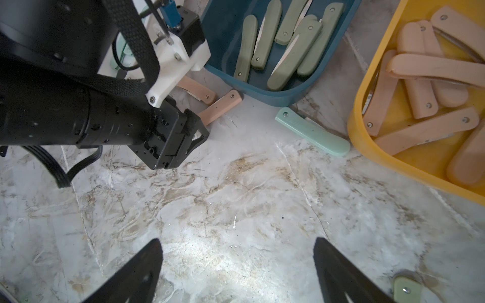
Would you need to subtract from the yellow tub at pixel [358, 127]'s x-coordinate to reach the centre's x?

Yes

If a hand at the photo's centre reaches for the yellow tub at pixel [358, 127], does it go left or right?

Right

